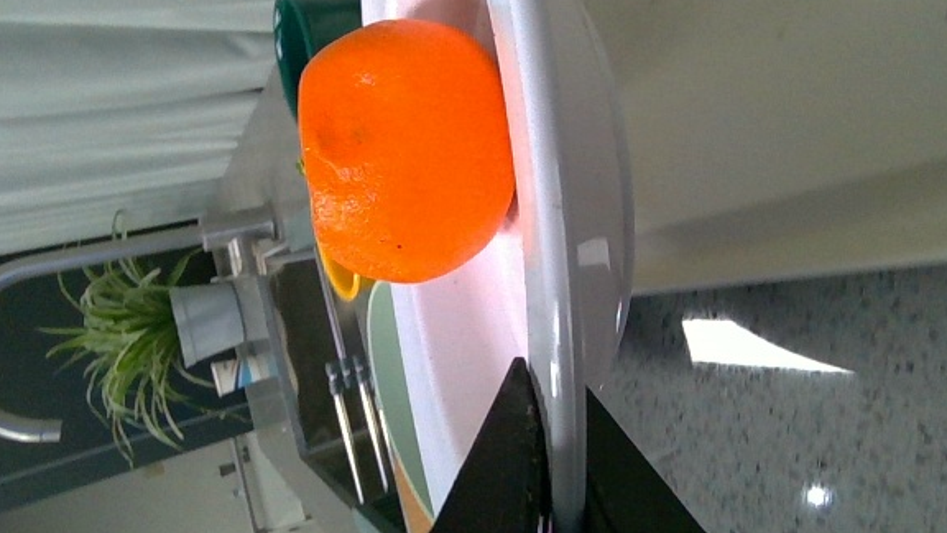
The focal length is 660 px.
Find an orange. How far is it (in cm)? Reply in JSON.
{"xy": [403, 115], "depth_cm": 13.0}
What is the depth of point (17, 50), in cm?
52.5
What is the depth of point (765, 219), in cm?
18.4
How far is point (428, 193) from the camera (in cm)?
13.4
